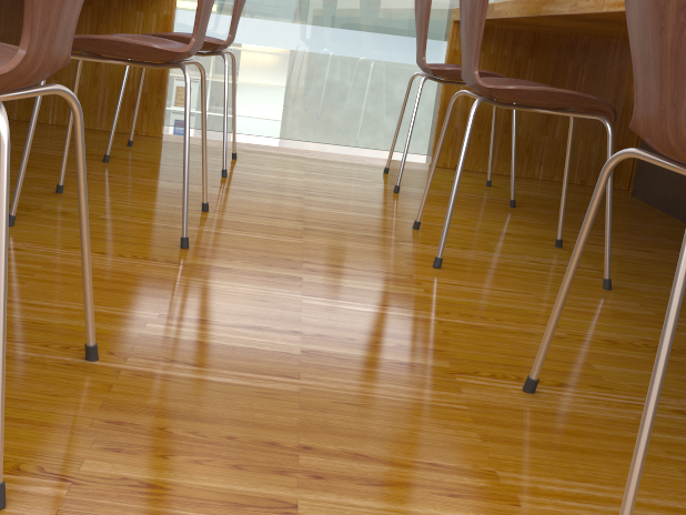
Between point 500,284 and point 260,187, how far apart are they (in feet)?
3.27

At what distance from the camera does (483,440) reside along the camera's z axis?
4.05 feet

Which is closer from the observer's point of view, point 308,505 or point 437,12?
point 308,505

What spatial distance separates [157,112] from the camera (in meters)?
3.58

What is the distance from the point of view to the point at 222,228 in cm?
221

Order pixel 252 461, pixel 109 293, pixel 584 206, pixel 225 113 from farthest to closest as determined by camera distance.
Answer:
pixel 584 206, pixel 225 113, pixel 109 293, pixel 252 461

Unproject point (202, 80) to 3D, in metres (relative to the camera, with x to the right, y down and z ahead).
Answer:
(-0.32, -0.41, 2.25)

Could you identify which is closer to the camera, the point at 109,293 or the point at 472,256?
the point at 109,293

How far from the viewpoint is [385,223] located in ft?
8.32

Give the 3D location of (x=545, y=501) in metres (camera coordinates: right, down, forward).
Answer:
(0.21, 0.26, 1.10)

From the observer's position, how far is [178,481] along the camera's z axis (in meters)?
1.00

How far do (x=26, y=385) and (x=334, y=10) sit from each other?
2768 millimetres

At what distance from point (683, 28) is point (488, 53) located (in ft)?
8.99

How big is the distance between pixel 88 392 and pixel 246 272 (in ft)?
2.28

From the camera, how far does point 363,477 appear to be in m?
1.08

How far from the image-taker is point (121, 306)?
1539mm

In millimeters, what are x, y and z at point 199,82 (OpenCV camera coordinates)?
(-548, -668, 3703)

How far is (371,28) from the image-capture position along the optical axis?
373 centimetres

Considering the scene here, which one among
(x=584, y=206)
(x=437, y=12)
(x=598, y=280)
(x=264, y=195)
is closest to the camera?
(x=598, y=280)

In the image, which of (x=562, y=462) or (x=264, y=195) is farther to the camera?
(x=264, y=195)

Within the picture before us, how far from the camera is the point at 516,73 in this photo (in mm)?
3757

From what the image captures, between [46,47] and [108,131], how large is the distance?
269 cm

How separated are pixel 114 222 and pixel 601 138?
2.29 metres
